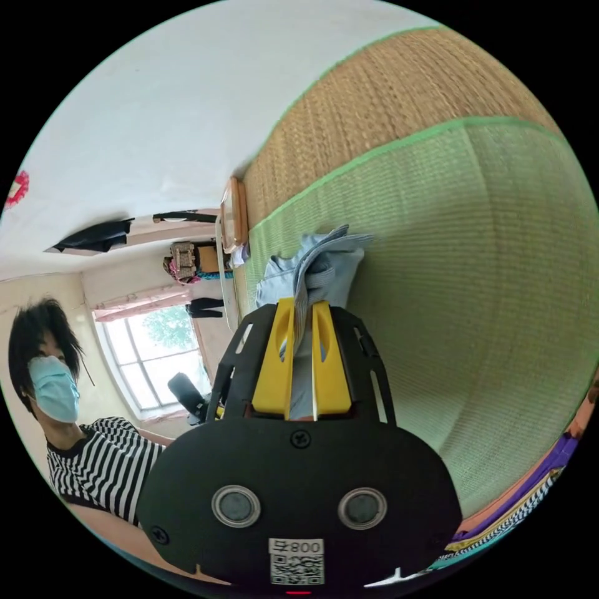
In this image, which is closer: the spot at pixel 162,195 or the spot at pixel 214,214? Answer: The spot at pixel 162,195.
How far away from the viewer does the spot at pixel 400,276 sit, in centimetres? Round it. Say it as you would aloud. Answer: Twenty-five centimetres.
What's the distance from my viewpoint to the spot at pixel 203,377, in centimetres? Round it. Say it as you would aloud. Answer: Three hundred fifty-eight centimetres.
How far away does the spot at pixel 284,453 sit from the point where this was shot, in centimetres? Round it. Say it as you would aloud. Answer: Four centimetres.
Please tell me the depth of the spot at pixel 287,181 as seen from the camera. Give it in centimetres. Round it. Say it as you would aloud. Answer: Forty-five centimetres.
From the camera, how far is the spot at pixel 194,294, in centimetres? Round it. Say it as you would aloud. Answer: Three hundred two centimetres.
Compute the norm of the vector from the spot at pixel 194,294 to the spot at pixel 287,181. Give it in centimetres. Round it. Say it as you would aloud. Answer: Three hundred twenty-four centimetres.
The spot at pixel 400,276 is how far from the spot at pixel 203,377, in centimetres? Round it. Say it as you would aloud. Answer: Four hundred forty-five centimetres.
